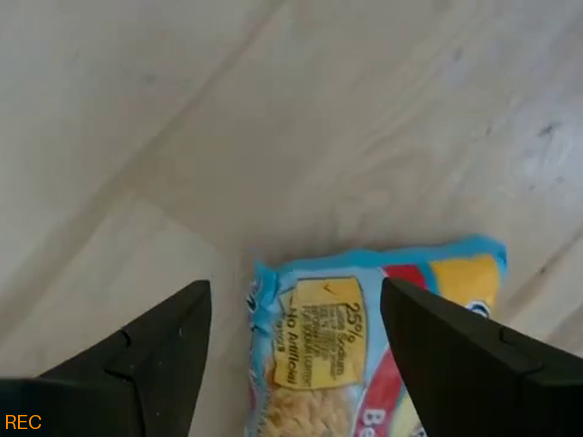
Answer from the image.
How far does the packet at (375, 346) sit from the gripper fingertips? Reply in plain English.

The distance separating the packet at (375, 346) from the fingertips is 5.2 centimeters.

